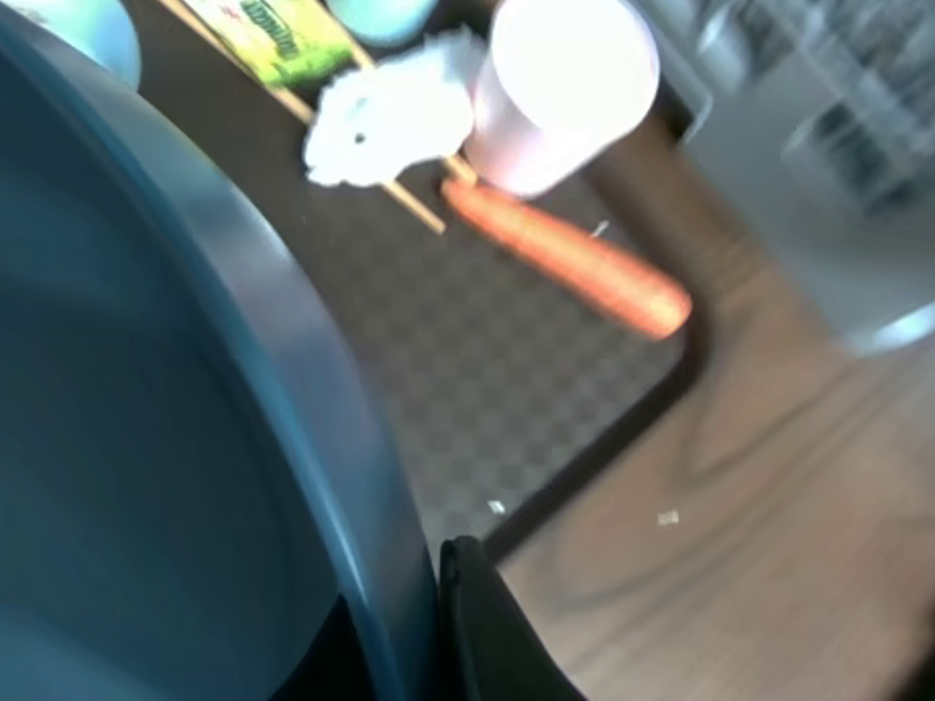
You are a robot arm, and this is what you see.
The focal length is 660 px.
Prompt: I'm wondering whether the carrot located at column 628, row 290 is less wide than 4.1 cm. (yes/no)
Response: yes

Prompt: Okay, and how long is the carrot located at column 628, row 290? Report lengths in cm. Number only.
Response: 13.9

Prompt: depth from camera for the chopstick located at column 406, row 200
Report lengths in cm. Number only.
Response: 33.9

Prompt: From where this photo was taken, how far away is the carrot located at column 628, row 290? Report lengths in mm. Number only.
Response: 328

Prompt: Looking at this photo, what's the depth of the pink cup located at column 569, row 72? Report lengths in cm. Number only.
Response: 28.5

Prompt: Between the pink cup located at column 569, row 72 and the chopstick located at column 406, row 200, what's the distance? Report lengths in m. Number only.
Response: 0.100

